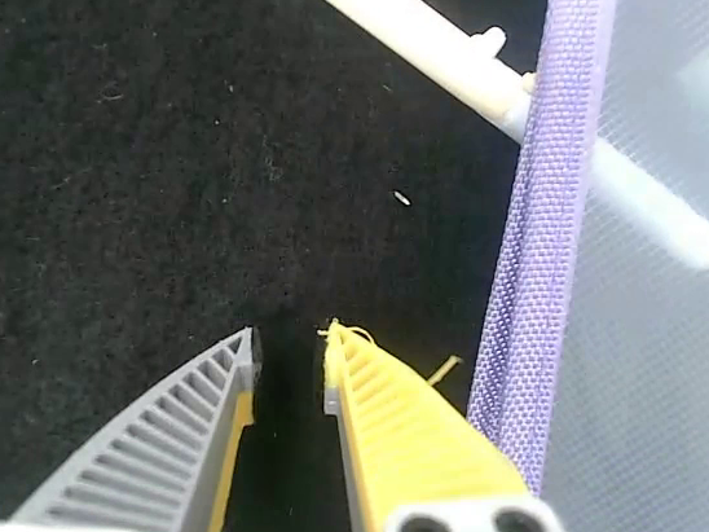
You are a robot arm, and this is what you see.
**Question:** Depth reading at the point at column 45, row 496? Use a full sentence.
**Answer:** From where the picture was taken, the point at column 45, row 496 is about 7.8 cm away.

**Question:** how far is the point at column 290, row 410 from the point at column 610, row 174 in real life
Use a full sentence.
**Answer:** In the real scene, the point at column 610, row 174 and the point at column 290, row 410 are separated by 9.2 cm, point to point.

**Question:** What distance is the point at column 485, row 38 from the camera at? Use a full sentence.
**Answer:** Measured from the camera, the point at column 485, row 38 is 13.4 cm away.

